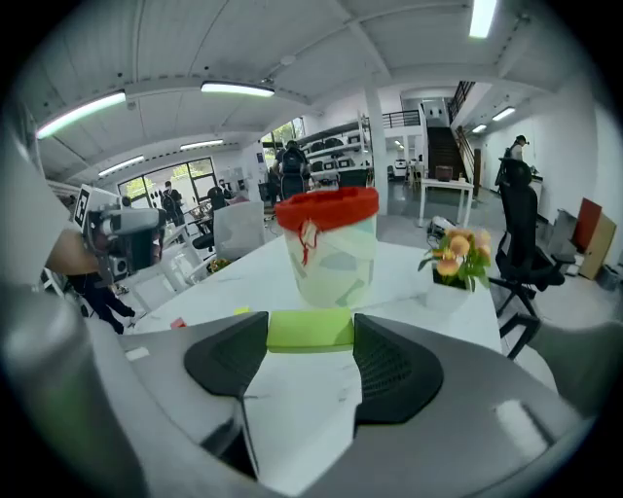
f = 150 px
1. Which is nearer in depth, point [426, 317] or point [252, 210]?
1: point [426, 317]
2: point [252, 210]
1
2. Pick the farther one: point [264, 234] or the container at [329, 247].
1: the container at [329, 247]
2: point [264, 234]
2
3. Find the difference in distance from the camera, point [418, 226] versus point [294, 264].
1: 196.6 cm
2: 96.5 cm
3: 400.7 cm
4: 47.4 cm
1
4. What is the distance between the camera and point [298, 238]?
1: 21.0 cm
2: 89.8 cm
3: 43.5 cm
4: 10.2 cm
1
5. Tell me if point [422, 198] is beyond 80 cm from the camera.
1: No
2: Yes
2
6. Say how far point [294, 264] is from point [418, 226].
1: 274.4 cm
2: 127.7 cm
1
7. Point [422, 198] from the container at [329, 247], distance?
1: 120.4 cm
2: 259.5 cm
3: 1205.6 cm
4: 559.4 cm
2
